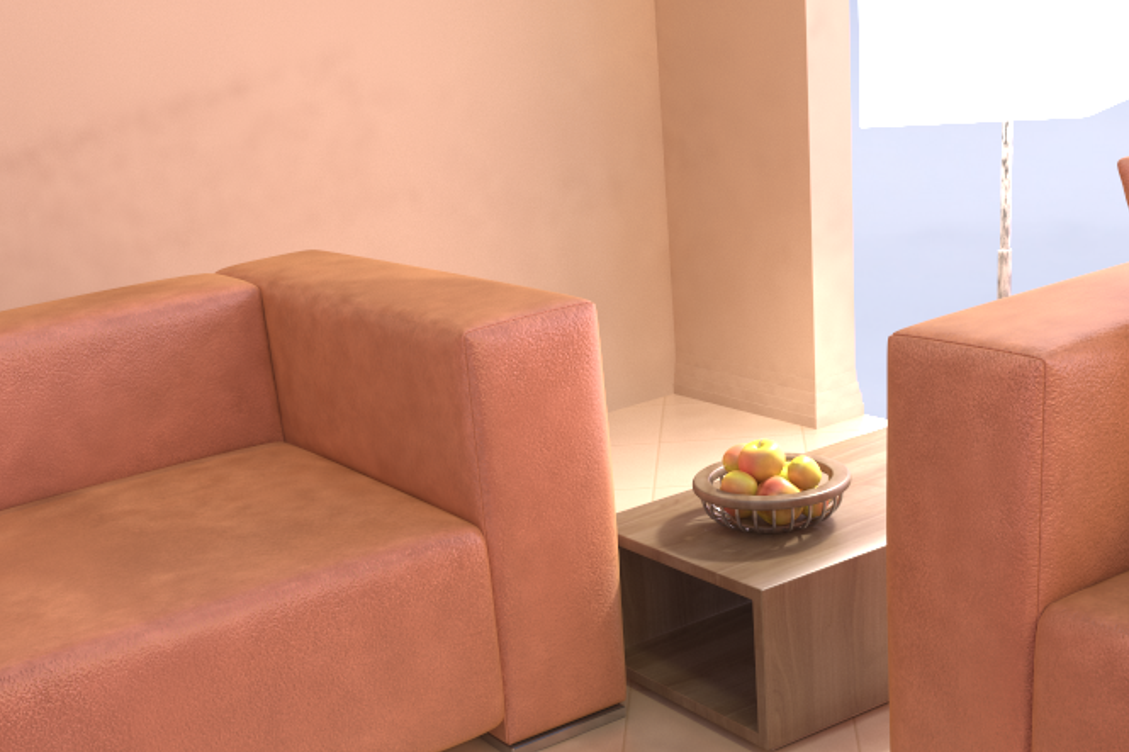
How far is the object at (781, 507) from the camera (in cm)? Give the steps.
Endpoints: (693, 492), (849, 485)
True size ≈ 23.9 cm
Size in pixels = √((849 − 693)² + (492 − 485)²) = 156 px
Focal length ≈ 1510 px
Distance from the camera = focal length × true size ÷ size in pixels = 1510 × 23.9 ÷ 156 = 231.3 cm
